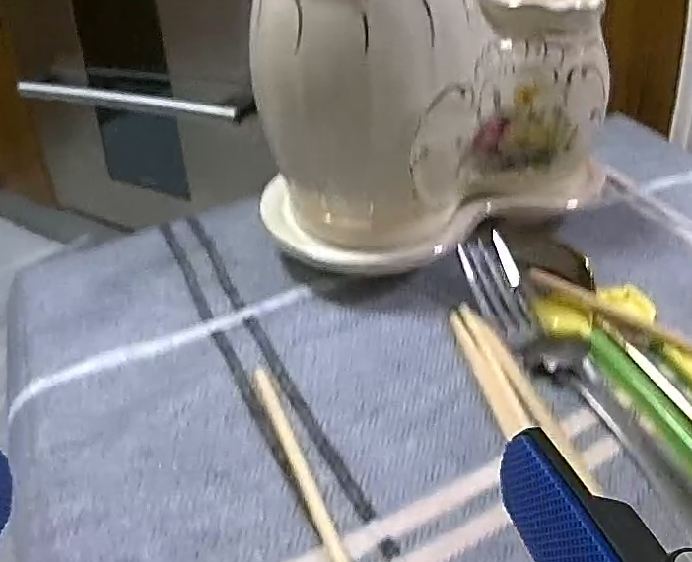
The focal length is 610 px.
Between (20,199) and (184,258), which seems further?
(20,199)

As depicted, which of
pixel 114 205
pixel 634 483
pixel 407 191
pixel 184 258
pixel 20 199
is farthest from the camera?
pixel 20 199

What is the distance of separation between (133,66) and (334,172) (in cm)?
70.3

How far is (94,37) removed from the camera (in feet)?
2.661

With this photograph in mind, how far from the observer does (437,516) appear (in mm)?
179

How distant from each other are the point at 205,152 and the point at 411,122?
26.60 inches

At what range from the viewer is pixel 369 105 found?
20.8 cm

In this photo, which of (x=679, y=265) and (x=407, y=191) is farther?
(x=679, y=265)

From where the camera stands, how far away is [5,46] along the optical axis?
36.72 inches

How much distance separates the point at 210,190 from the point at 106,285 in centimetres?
63.1

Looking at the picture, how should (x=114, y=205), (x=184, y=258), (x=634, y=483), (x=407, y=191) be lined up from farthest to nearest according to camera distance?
(x=114, y=205) > (x=184, y=258) > (x=407, y=191) > (x=634, y=483)

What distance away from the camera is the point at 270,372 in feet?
0.752

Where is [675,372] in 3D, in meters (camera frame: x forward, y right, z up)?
(0.220, 0.135, -0.037)

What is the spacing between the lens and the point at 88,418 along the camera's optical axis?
20.7cm

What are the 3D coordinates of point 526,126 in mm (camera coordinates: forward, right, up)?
(251, 80, 66)

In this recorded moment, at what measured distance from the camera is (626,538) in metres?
0.077

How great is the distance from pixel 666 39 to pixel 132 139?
0.767 meters

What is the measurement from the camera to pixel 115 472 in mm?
189

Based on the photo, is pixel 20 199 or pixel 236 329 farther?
pixel 20 199

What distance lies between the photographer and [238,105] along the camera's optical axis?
734 mm

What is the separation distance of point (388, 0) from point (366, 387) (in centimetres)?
13.8

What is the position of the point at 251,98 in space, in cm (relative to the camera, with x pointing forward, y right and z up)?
(73.9, -11.6, 23.2)
